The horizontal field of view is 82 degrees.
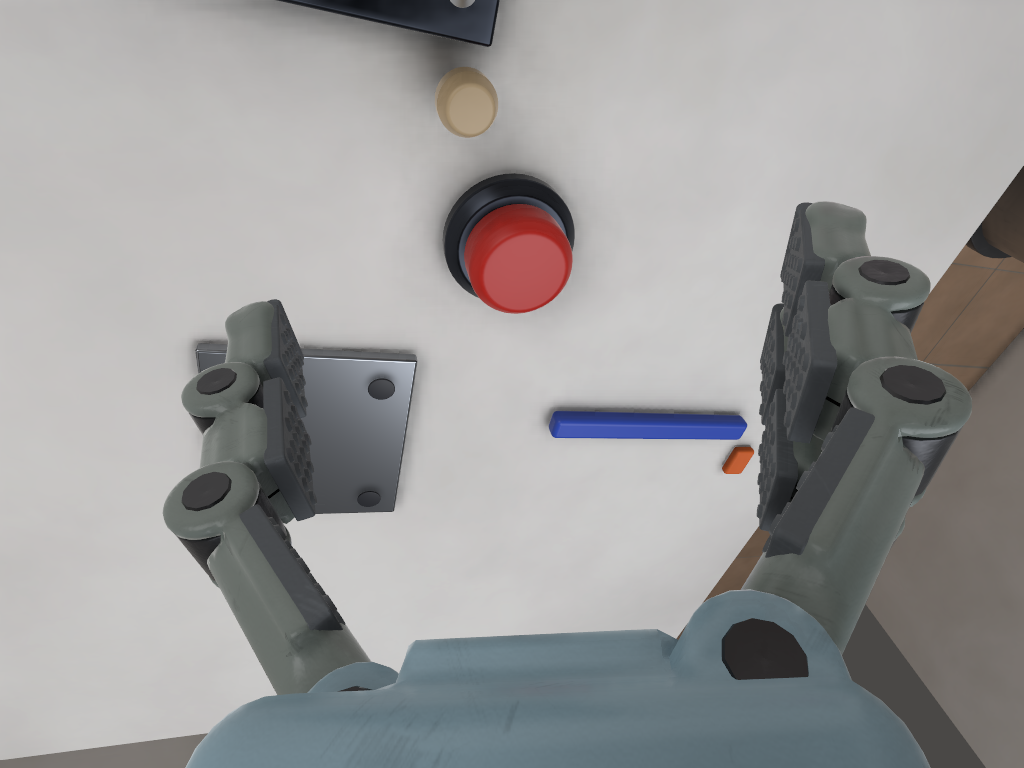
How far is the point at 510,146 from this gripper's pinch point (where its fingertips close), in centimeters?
17.6

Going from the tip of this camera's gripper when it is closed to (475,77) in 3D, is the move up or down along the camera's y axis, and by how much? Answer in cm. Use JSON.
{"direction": "up", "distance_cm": 10.5}

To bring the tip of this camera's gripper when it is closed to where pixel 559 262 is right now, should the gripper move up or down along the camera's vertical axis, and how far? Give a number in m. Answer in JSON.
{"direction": "up", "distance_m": 0.042}

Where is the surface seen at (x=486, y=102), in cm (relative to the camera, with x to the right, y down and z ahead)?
(-1.0, -11.5, 23.9)

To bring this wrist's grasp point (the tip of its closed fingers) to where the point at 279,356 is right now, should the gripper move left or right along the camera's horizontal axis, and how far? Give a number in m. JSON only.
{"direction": "left", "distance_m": 0.054}

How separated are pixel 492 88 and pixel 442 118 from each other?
24 millimetres

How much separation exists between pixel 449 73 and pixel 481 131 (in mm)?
26

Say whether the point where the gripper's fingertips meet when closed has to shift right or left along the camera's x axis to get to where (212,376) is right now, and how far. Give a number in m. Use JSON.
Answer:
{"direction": "left", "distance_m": 0.065}

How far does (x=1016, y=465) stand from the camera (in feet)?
5.46

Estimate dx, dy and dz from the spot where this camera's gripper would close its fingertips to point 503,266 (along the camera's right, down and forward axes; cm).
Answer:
(-0.8, -3.9, 14.1)

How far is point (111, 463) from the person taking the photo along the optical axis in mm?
359

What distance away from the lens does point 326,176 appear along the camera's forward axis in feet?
0.92

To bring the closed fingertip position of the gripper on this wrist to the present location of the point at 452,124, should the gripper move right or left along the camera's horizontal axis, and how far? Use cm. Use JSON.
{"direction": "left", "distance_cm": 2.9}

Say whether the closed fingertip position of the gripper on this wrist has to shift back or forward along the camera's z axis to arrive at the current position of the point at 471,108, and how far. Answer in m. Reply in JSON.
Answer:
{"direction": "forward", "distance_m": 0.094}

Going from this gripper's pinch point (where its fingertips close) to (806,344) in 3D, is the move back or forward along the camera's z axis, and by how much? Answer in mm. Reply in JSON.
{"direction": "back", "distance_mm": 50}

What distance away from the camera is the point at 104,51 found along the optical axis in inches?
9.13

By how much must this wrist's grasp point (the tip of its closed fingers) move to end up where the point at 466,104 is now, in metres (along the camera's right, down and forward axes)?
(-0.023, -0.095, 0.093)

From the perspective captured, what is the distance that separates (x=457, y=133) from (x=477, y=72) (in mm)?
25

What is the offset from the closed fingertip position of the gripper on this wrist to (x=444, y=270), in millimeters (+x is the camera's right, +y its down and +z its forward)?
(-42, -45, 180)

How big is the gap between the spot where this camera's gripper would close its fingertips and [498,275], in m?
0.15
